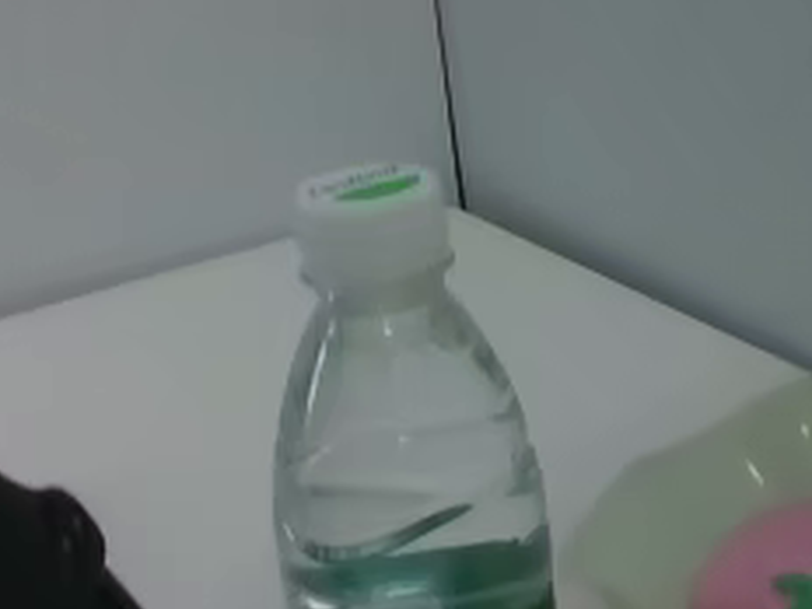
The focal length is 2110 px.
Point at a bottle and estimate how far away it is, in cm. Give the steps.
Pixel: (411, 502)
Edges: (289, 587), (549, 550)
Span in pixels = √((549 - 289)² + (587 - 550)²) = 263 px
True span ≈ 5.6 cm
Depth = focal length · true span / span in pixels = 2110 · 5.6 / 263 = 44.9 cm
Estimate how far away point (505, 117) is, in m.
0.95
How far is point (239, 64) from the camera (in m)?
0.94
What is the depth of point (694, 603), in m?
0.54
